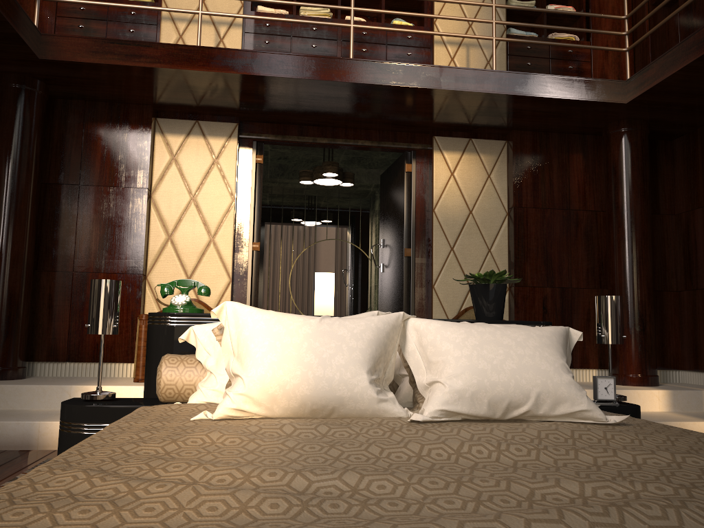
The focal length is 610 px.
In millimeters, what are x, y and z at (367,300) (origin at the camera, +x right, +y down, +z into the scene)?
(164, 390, 6466)

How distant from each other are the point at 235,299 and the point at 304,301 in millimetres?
1893

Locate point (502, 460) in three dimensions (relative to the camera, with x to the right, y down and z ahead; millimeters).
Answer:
(261, 341, 1056)

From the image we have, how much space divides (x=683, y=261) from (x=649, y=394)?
1.32 metres

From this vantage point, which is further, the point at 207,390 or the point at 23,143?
the point at 23,143

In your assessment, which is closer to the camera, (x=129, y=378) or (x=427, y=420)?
(x=427, y=420)

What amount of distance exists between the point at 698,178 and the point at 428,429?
13.9 ft

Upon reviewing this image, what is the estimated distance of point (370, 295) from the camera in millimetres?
6484

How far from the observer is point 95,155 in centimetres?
428

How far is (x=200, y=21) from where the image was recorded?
152 inches

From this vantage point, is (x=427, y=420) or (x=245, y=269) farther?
(x=245, y=269)

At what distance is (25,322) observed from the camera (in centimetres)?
385

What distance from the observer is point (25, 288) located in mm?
3859

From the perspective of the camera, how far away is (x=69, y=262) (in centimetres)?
417

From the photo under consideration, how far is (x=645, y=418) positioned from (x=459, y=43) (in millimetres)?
3075

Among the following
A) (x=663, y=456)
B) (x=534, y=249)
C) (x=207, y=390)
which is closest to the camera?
(x=663, y=456)

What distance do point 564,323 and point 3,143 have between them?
4.06 m

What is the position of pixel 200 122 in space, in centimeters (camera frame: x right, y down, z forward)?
(-112, -105, 450)

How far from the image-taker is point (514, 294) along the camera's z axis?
15.1 feet

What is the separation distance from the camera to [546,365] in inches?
61.2

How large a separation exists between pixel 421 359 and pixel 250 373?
0.47 meters

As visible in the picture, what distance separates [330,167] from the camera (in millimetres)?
5209

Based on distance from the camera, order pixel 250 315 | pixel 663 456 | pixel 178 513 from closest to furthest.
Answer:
pixel 178 513 < pixel 663 456 < pixel 250 315
